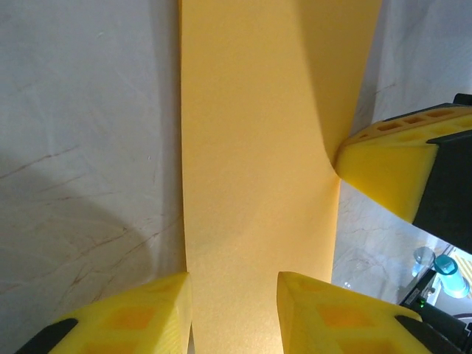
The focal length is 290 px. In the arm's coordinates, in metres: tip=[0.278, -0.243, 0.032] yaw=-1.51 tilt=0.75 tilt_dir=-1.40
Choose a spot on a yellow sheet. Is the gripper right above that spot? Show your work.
Yellow sheet: pixel (273, 68)
Where the gripper would land: (205, 265)
Error right in the image ≈ 0.028 m
Error up in the image ≈ 0.065 m
Image right, in the arm's axes = (cos(yaw), sin(yaw)) = (cos(-1.51), sin(-1.51)) = (0.061, -0.998)
Image up, in the arm's axes = (-sin(yaw), cos(yaw)) = (0.998, 0.061)
Move = error right × image right + error up × image up = 0.028 × (0.061, -0.998) + 0.065 × (0.998, 0.061) = (0.067, -0.024) m
Target = tip + move = (0.278, -0.243) + (0.067, -0.024) = (0.345, -0.267) m
Distance to move = √(0.067² + (-0.024)²) = 0.071 m
Lined up (within 0.02 m)? 0.071 ≥ 0.02, so no
